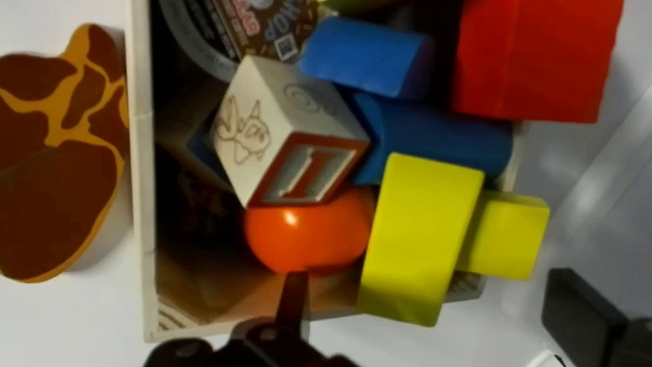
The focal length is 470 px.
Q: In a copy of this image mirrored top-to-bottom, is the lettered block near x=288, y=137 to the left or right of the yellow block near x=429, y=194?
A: left
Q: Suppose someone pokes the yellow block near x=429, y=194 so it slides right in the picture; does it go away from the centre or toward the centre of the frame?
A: away from the centre
